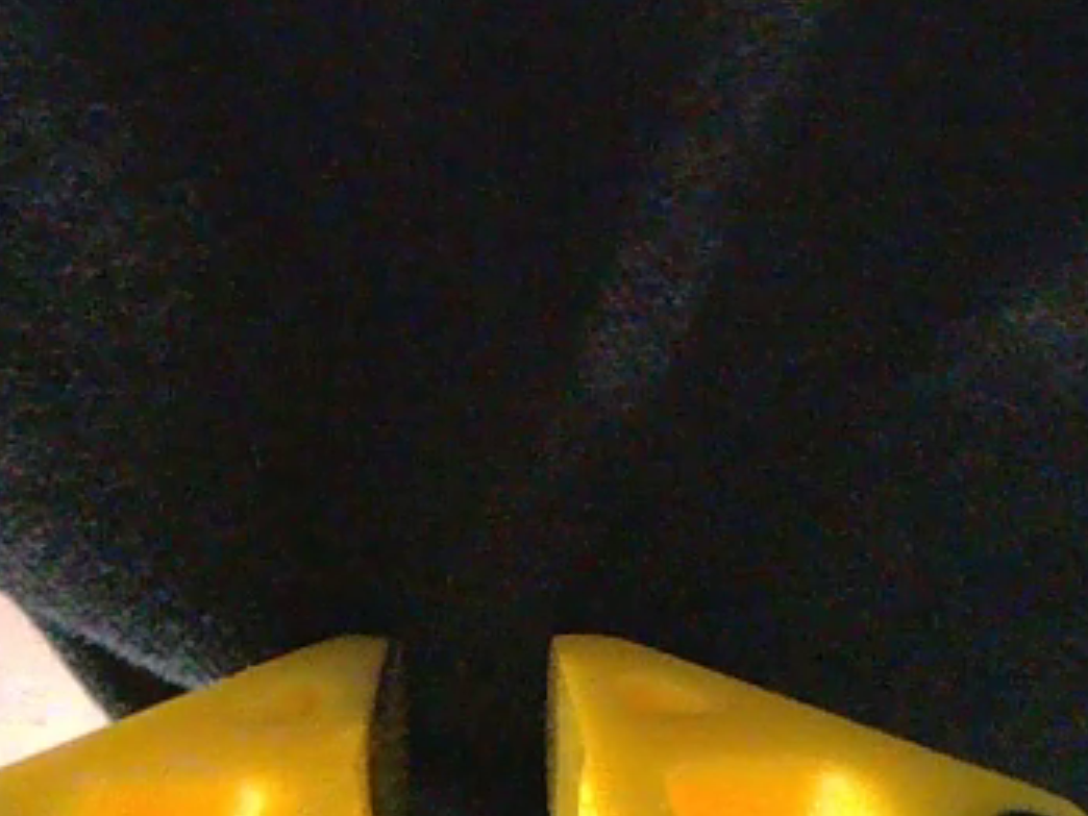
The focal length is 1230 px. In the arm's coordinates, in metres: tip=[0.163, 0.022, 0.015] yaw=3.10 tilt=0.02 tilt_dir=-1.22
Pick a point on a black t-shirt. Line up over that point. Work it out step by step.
Black t-shirt: pixel (761, 54)
Going straight down, the gripper lands at: (469, 644)
Offset right in the picture ≈ 0.019 m
Offset up in the picture ≈ 0.048 m
Picture right, in the arm's axes = (cos(yaw), sin(yaw)) = (cos(3.10), sin(3.10)) = (-0.999, 0.042)
Picture up, in the arm's axes = (-sin(yaw), cos(yaw)) = (-0.042, -0.999)
Move = offset right * picture right + offset up * picture up = 0.019 * (-0.999, 0.042) + 0.048 * (-0.042, -0.999) = (-0.021, -0.047) m
Target = tip + move = (0.163, 0.022) + (-0.021, -0.047) = (0.142, -0.025) m
Length of the move = sqrt((-0.021)^2 + (-0.047)^2) = 0.051 m
Already lined up (within 0.02 m)? 0.051 >= 0.02, so no
